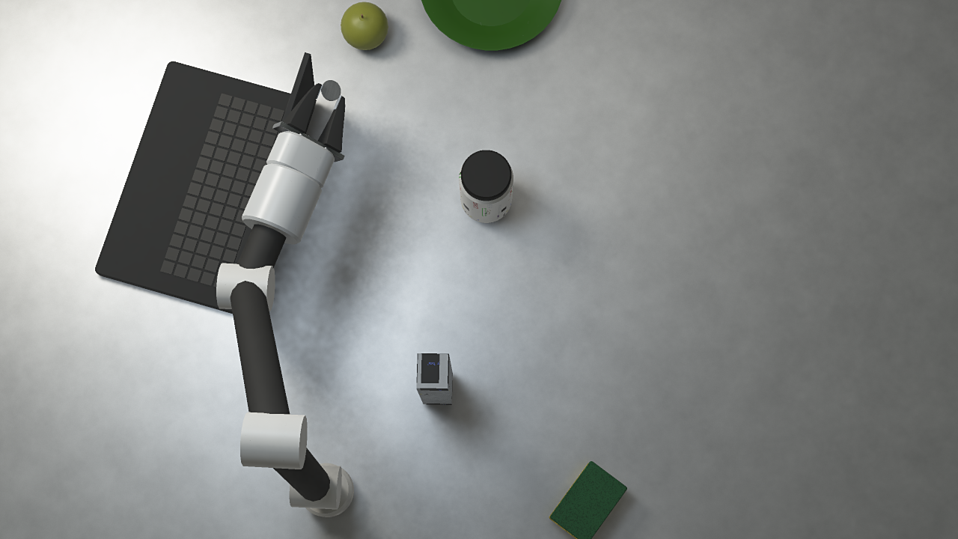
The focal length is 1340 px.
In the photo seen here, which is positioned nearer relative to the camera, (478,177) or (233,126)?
(478,177)

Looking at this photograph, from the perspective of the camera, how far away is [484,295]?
182.0cm

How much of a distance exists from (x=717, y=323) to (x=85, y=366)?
0.852 meters

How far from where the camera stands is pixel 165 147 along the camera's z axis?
1.853m

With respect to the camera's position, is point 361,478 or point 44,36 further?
point 44,36

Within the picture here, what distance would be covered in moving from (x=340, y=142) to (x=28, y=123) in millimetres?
557

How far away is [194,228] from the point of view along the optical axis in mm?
1828

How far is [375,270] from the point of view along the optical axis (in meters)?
1.828

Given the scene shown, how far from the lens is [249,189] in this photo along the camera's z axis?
1.839 meters

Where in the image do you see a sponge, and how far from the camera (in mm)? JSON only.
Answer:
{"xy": [587, 502], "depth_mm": 1726}

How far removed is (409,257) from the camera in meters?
1.832

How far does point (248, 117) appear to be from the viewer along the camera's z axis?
186.0 cm

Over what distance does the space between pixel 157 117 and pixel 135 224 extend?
155 mm

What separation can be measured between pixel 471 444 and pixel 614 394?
7.95 inches

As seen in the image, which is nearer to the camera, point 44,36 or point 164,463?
point 164,463

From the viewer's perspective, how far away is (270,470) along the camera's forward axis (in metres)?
1.774

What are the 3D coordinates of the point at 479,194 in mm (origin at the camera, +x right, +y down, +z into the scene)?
(0, -96, 1718)

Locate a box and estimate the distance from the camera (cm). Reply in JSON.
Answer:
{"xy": [434, 379], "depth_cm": 161.5}

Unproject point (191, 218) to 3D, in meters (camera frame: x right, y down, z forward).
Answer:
(-0.393, -0.069, 1.832)
